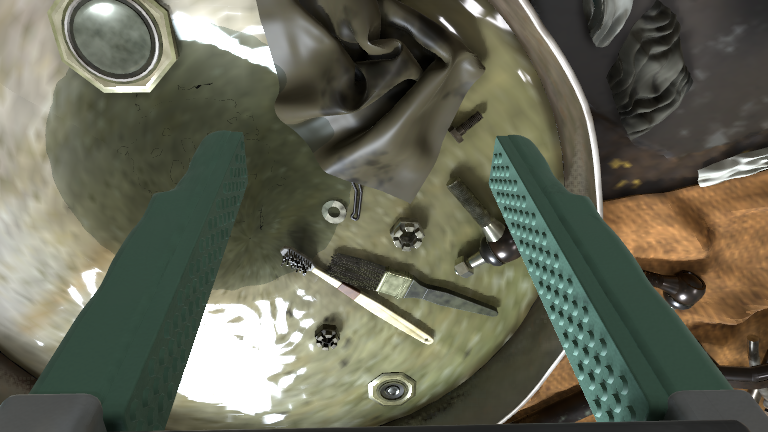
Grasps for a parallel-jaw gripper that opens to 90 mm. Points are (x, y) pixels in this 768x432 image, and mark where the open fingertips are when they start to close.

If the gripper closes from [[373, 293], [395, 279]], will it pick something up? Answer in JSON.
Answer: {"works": false, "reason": "too_narrow"}

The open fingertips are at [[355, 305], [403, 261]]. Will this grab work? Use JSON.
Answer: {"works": true}

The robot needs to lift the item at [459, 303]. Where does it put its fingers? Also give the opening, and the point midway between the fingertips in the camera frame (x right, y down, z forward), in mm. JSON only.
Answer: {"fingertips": [[367, 320], [407, 260]], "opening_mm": 81, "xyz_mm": [3, 72, 526]}

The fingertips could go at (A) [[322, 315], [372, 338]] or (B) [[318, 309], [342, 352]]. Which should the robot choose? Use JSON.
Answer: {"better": "B", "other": "slips"}

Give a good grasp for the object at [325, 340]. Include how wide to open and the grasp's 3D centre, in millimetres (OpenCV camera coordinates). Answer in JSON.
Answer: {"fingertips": [[304, 331], [350, 333]], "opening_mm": 46, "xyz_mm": [-56, 115, 548]}

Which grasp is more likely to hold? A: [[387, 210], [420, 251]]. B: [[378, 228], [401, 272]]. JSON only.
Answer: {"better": "A", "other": "slips"}

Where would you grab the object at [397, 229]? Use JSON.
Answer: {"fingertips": [[378, 234], [433, 226]]}

